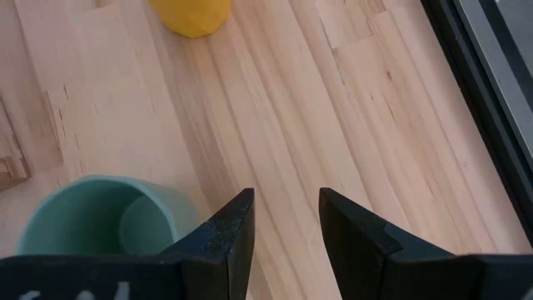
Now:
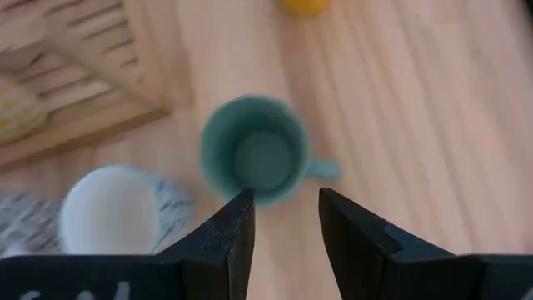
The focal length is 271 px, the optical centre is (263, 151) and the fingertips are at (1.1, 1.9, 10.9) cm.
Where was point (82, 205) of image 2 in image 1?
out of view
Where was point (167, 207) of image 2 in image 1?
out of view
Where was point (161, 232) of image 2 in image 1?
out of view
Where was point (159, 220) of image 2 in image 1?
out of view
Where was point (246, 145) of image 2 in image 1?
[126, 217]
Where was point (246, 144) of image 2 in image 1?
[127, 216]
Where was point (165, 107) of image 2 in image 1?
[18, 172]
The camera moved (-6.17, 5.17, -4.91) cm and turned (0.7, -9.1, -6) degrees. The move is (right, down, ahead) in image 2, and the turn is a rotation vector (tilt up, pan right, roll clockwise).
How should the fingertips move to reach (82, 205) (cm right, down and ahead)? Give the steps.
In image 1: out of view, so can't triangulate
Depth ≈ 21.2 cm
Right of the camera = (x - centre x) * depth / focal length = (82 - 263) * 21.2 / 271 = -14.2 cm
Down from the camera = (y - centre y) * depth / focal length = (205 - 151) * 21.2 / 271 = 4.2 cm
From the fingertips = (right, down, depth) - fingertips = (-14.2, 4.2, 21.2) - (1.1, 1.9, 10.9) = (-15.3, 2.3, 10.3) cm
Would closing now pinch that exact spot? no
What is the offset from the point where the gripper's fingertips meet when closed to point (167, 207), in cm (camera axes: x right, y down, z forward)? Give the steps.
In image 1: out of view, so can't triangulate
Depth ≈ 21.8 cm
Right of the camera = (x - centre x) * depth / focal length = (167 - 263) * 21.8 / 271 = -7.7 cm
Down from the camera = (y - centre y) * depth / focal length = (207 - 151) * 21.8 / 271 = 4.5 cm
From the fingertips = (right, down, depth) - fingertips = (-7.7, 4.5, 21.8) - (1.1, 1.9, 10.9) = (-8.8, 2.6, 10.9) cm
Would closing now pinch that exact spot? no
